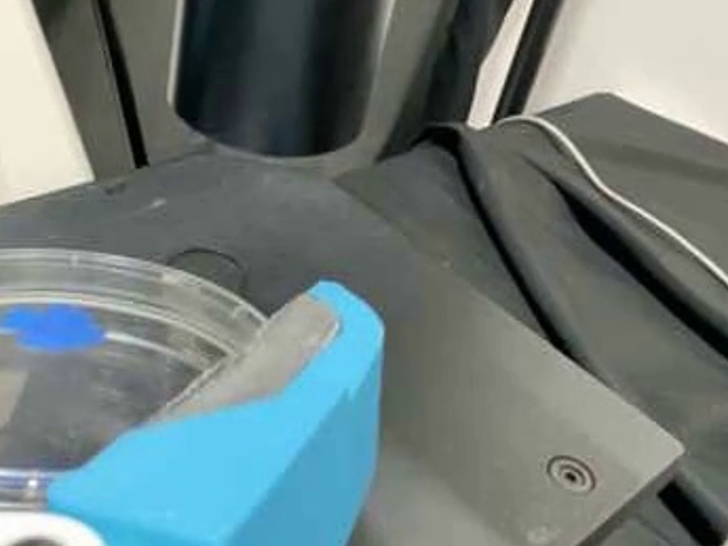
Q1. does pixel (545, 270) exceed 50 cm in distance from the camera
A1. yes

Q2. What's the camera's distance to the stage located at (477, 454), in centimetres? Number only.
A2. 25

Q3. What's farther from the viewpoint: pixel (157, 458) or pixel (465, 49)?
A3. pixel (465, 49)

Q4. Estimate the distance from the camera to pixel (564, 24). Report lengths in centimetres. Number only.
A4. 96

Q5. What is the depth value of pixel (190, 488), in centimetres? Number only.
A5. 8

Q6. What's the z-distance of pixel (469, 477) from the camera, in centimetres? Number only.
A6. 24

